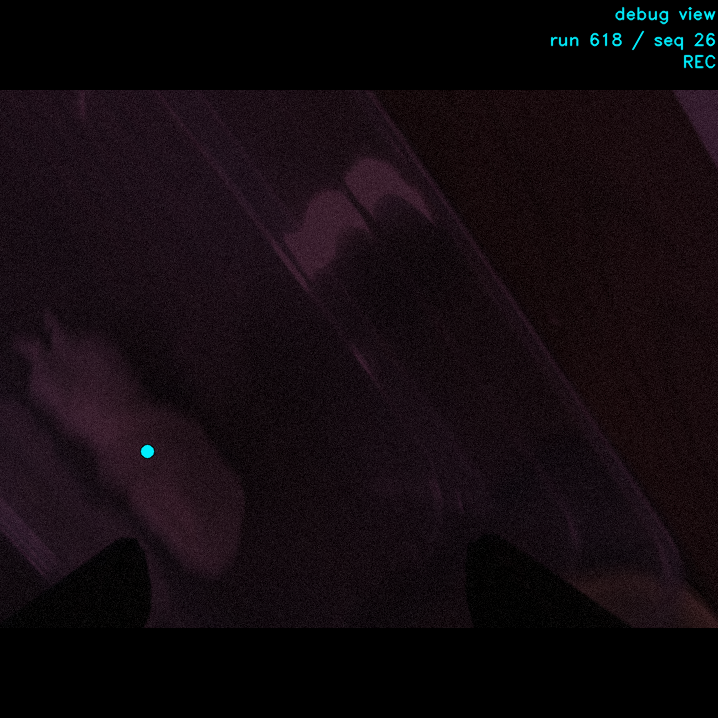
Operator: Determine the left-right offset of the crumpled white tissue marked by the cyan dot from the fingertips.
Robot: 5.3 centimetres to the left.
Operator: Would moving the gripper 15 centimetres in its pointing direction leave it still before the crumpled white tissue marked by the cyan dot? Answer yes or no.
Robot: No.
